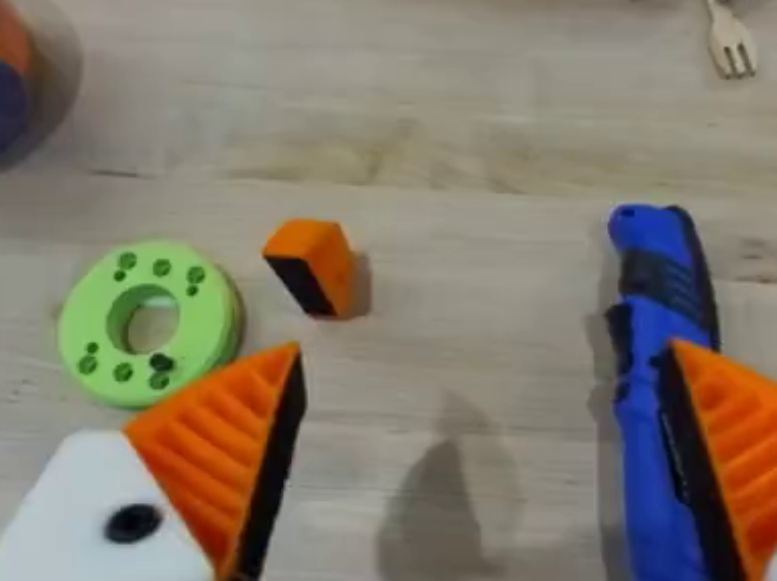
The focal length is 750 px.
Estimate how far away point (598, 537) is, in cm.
36.2
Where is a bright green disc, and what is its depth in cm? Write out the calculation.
Location: (151, 270)
Edge pixels: (66, 364), (224, 275)
Apparent size = √((224 - 66)² + (364 - 275)²) = 181 px
Physical size ≈ 8.9 cm
Depth = focal length × physical size / apparent size = 750 × 8.9 / 181 = 36.9 cm
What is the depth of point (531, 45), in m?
0.452
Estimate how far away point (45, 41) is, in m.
0.461
